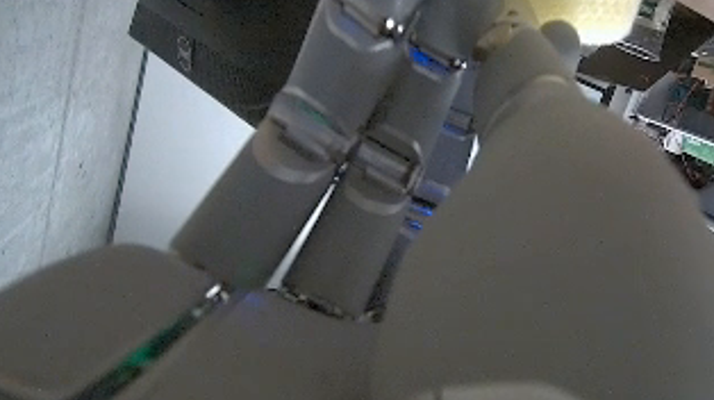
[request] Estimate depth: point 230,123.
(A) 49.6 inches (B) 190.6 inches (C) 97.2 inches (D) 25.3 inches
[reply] (C) 97.2 inches
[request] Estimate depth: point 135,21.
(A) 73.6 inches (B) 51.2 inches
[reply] (B) 51.2 inches
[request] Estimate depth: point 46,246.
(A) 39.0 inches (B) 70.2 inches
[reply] (B) 70.2 inches
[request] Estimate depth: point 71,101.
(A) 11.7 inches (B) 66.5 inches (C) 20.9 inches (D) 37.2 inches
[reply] (B) 66.5 inches
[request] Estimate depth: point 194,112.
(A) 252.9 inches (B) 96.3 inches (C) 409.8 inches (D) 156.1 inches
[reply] (B) 96.3 inches
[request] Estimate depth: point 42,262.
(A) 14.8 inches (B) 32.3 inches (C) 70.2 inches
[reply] (C) 70.2 inches
